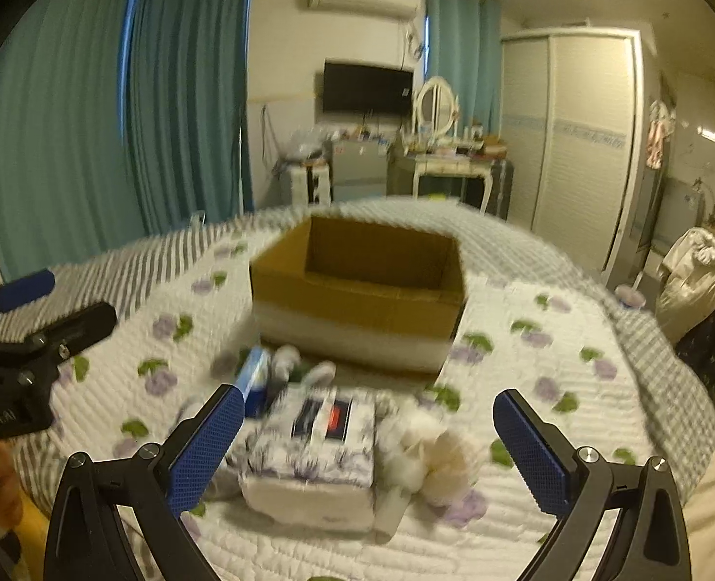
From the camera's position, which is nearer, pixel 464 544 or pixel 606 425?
pixel 464 544

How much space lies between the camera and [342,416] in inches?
8.13

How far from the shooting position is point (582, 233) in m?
1.846

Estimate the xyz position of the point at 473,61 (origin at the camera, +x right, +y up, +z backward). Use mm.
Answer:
(1025, 2102, -1980)

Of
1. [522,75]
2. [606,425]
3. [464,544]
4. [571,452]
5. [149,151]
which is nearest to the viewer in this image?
[571,452]

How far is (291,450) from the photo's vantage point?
0.168 m

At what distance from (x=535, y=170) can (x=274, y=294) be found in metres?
2.705

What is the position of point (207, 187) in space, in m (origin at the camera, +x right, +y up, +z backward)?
(-1.129, 0.780, -1.970)

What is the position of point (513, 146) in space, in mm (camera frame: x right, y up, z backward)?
(1450, 1374, -2320)

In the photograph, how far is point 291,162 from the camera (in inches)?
73.81

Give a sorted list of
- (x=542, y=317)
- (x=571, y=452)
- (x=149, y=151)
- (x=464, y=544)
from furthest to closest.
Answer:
(x=149, y=151)
(x=542, y=317)
(x=464, y=544)
(x=571, y=452)

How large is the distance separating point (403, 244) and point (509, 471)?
328mm

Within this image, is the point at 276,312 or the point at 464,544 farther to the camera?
the point at 276,312

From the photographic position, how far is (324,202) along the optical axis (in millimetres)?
1920

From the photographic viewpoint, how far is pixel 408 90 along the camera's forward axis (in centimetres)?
201.9

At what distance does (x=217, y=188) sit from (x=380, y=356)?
2.206 m

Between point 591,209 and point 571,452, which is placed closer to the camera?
point 571,452

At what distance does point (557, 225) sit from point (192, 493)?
8.937 ft

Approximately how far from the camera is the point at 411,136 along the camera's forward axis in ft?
7.098

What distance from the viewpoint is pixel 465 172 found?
2.138 metres

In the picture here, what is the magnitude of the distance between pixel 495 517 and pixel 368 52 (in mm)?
2638

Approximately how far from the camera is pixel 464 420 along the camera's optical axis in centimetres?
26.1

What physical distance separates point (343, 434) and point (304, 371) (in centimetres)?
9.8
